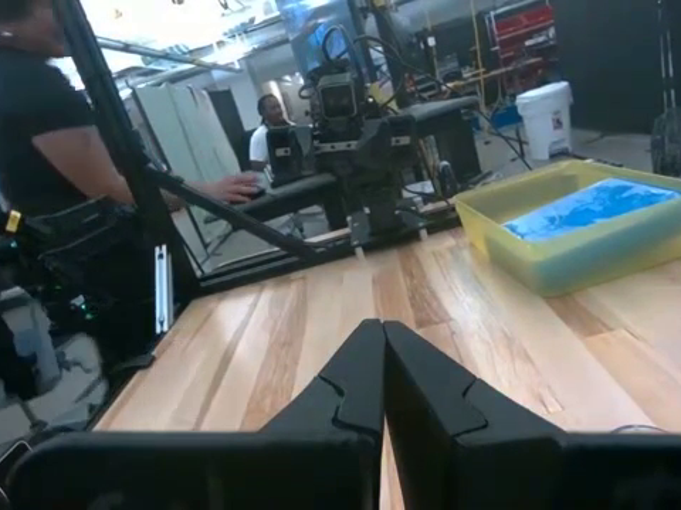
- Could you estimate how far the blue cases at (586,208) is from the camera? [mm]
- 517 mm
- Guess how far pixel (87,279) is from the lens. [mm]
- 824 mm
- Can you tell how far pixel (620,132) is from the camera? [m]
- 3.053 m
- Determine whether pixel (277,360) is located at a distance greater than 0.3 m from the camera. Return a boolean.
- True
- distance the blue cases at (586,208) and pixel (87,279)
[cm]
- 80.3 cm
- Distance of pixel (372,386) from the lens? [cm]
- 7.1 cm
